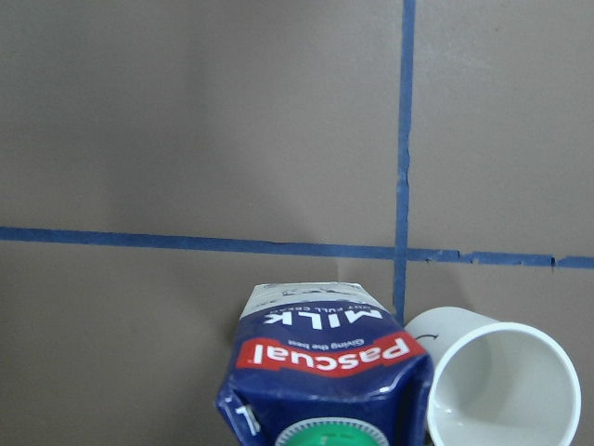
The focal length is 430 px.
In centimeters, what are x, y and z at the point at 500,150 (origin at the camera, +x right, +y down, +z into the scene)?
(16.3, -6.0, 34.6)

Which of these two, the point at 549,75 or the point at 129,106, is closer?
the point at 129,106

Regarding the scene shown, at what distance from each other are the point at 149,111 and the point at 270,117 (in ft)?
0.298

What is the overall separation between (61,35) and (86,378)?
255 millimetres

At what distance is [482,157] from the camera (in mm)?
345

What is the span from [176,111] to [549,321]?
0.337m

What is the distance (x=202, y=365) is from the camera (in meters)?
0.323

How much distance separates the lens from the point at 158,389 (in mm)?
320

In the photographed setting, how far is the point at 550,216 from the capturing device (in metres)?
0.348

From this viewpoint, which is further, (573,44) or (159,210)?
(573,44)

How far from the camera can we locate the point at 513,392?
30.1 cm

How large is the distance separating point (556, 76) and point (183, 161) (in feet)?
1.011

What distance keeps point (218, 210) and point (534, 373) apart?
24.6 centimetres

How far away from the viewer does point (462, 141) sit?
0.344 m

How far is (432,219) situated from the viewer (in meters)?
0.340

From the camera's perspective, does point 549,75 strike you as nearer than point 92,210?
No

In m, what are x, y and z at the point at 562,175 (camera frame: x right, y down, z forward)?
(0.216, -0.041, 0.350)

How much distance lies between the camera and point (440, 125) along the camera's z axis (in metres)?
0.343

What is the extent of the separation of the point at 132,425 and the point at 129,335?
0.065m

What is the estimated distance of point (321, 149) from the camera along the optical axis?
33.5 centimetres

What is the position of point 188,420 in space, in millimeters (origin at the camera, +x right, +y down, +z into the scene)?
(-81, 145, 321)
